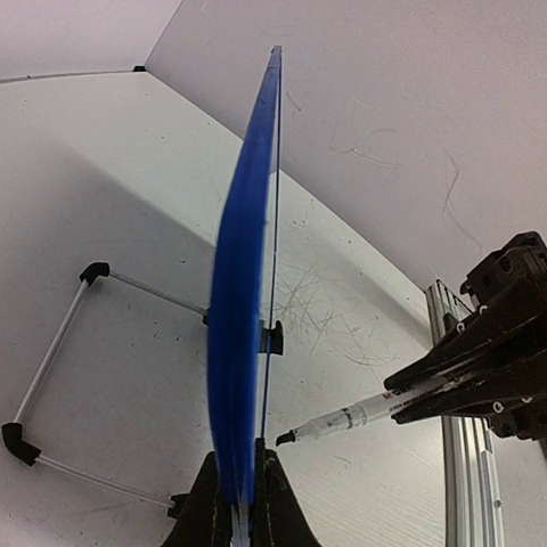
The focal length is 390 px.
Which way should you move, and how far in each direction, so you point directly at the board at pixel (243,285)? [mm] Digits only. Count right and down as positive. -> (0, -62)
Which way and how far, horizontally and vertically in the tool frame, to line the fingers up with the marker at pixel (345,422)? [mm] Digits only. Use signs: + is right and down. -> (37, 23)
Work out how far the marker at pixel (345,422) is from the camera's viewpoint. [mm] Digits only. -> 134
